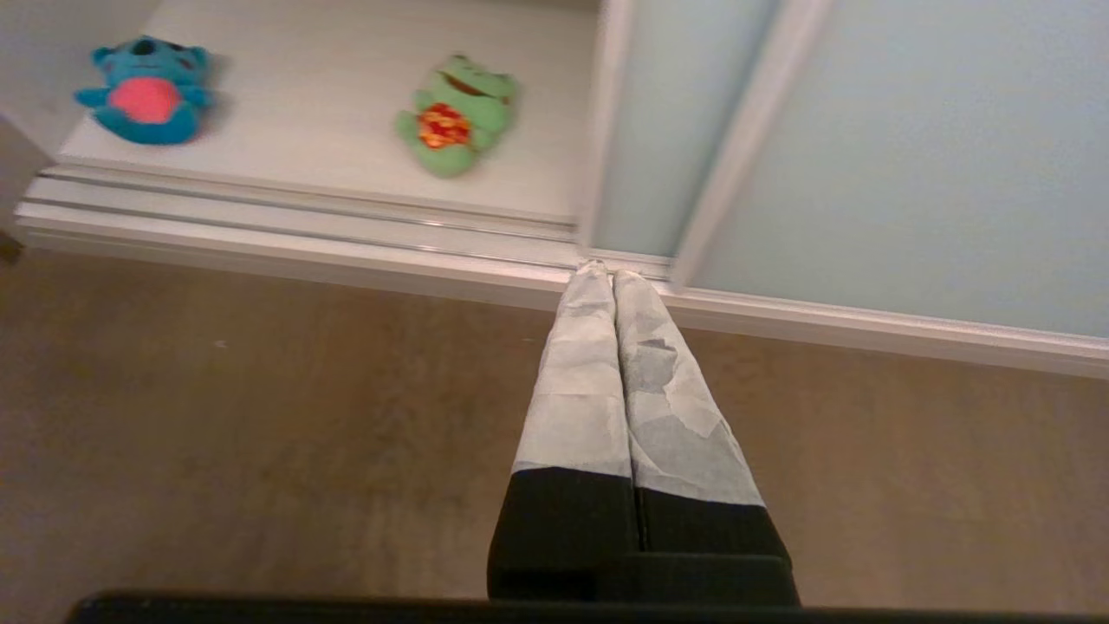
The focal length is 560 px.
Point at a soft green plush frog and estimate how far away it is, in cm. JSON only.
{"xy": [460, 120], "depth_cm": 76.1}
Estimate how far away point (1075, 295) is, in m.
0.678
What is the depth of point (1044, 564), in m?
0.704
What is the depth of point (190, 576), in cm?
63.3
